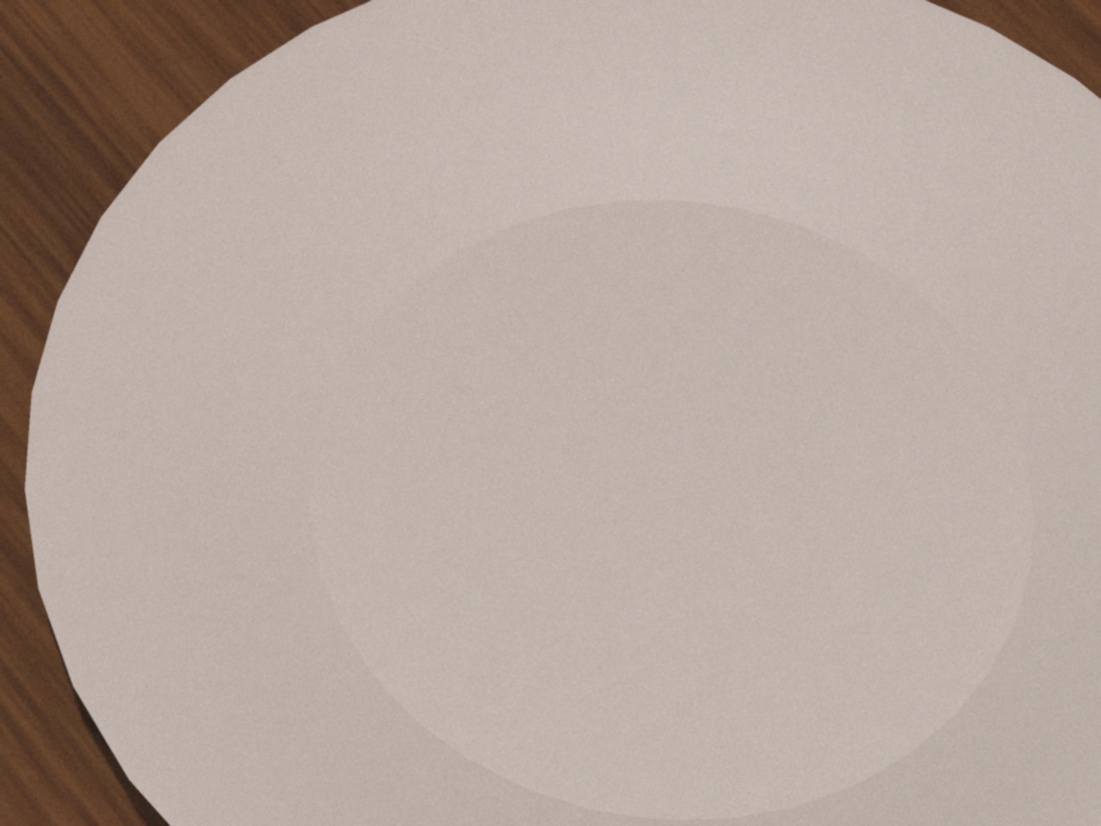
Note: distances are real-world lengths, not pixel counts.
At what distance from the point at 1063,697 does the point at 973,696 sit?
0.053 feet

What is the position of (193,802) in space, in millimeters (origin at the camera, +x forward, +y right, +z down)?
(509, -60, 66)

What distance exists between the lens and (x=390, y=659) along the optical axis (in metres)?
0.545

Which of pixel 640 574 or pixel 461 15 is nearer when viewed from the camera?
pixel 640 574

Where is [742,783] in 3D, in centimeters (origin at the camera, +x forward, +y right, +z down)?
(53.5, 3.4, 6.5)

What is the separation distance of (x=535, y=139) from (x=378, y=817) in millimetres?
153

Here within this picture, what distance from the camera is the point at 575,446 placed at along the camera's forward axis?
57.2 centimetres

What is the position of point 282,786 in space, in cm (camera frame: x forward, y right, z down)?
(51.8, -4.6, 6.4)

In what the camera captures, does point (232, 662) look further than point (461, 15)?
No

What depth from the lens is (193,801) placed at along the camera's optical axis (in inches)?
20.05

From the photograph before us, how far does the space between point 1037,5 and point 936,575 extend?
0.146 m

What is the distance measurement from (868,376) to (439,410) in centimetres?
8.3

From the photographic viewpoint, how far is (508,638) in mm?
549

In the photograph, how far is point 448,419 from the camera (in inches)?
22.59

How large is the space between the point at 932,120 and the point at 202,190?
0.146 meters

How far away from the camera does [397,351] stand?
582 mm

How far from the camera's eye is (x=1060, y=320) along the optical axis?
1.920 ft

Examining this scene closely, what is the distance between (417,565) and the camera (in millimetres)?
556

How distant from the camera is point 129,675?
1.718ft

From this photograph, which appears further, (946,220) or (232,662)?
(946,220)

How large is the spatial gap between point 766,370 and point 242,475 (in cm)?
10.3
